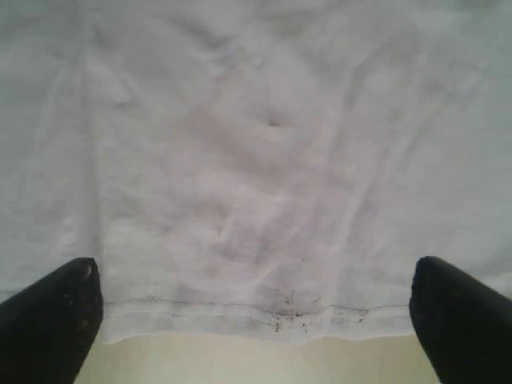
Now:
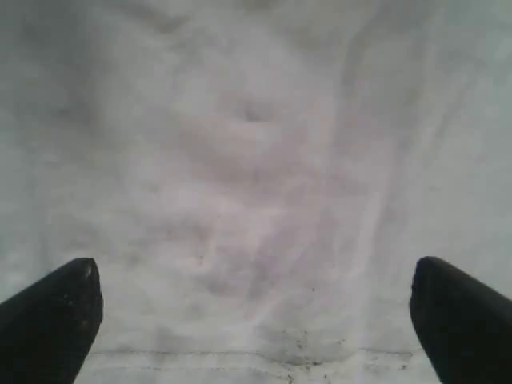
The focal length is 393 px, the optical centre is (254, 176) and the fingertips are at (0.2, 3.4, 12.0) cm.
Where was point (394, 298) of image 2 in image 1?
[361, 269]
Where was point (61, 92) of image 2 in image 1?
[122, 91]
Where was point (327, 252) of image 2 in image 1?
[316, 232]
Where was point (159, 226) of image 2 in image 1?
[189, 203]
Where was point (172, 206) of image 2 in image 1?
[201, 188]
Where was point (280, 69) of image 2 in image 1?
[299, 84]
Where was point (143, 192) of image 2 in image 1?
[180, 176]
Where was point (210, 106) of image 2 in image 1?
[241, 111]
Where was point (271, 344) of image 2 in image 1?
[266, 299]
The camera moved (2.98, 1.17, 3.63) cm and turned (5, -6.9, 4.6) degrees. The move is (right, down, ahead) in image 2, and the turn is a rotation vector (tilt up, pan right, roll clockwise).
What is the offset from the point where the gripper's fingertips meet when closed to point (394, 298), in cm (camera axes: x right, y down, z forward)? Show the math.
In image 1: (361, 269)
Lens distortion: small
With the camera's turn undone = (361, 269) rotated by (-5, 6.9, -4.6) degrees = (426, 299)
Shift in x = 426 − 394 = 32 px
Pixels from centre = 426 − 254 = 172 px
Depth = (focal length × move right − pixels from centre × move ahead) / shift = (393 × 2.98 − 172 × 3.63) / 32 = (1171.14 − 624.36) / 32 = 546.78 / 32 = 17.1 cm
Right of the camera = (x − centre x) × depth / focal length = (394 − 254) × 17.1 / 393 = 6.1 cm
Down from the camera = (y − centre y) × depth / focal length = (298 − 176) × 17.1 / 393 = 5.3 cm
Offset = (right, down, depth) − fingertips = (6.1, 5.3, 17.1) − (0.2, 3.4, 12.0) = (5.9, 1.9, 5.1) cm
Between the fingers? no
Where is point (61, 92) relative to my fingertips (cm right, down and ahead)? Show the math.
In image 1: (122, 91)
Lens distortion: small
With the camera's turn undone = (122, 91) rotated by (-5, 6.9, -4.6) degrees = (170, 137)
Shift in x = 170 − 61 = 109 px
Pixels from centre = 170 − 254 = -84 px
Depth = (focal length × move right − pixels from centre × move ahead) / shift = (393 × 2.98 − (-84) × 3.63) / 109 = (1171.14 − (-304.92)) / 109 = 1476.06 / 109 = 13.5 cm
Right of the camera = (x − centre x) × depth / focal length = (61 − 254) × 13.5 / 393 = -6.6 cm
Down from the camera = (y − centre y) × depth / focal length = (92 − 176) × 13.5 / 393 = -2.9 cm
Offset = (right, down, depth) − fingertips = (-6.6, -2.9, 13.5) − (0.2, 3.4, 12.0) = (-6.8, -6.3, 1.5) cm
Between the fingers? no
